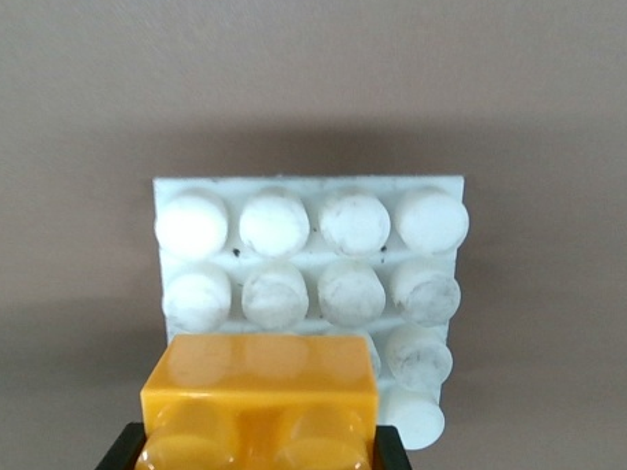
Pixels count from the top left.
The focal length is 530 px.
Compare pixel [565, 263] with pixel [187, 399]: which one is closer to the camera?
pixel [187, 399]
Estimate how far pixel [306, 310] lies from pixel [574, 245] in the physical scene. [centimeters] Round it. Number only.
13
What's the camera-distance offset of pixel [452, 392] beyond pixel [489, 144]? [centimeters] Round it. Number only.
4
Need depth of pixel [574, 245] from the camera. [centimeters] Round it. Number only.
25
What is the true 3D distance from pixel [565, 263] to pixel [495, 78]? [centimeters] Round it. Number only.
9
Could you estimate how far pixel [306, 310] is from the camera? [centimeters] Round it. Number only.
22
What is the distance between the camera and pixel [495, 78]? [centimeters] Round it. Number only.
22
